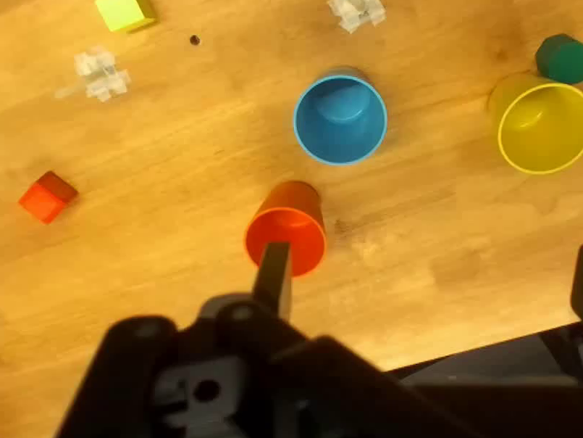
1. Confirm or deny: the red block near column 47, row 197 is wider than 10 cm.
No.
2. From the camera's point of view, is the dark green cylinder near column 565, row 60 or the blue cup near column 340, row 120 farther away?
The blue cup.
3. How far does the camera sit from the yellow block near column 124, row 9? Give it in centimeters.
Roughly 45.9 cm.
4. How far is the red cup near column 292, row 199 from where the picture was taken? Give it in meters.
Roughly 0.498 m.
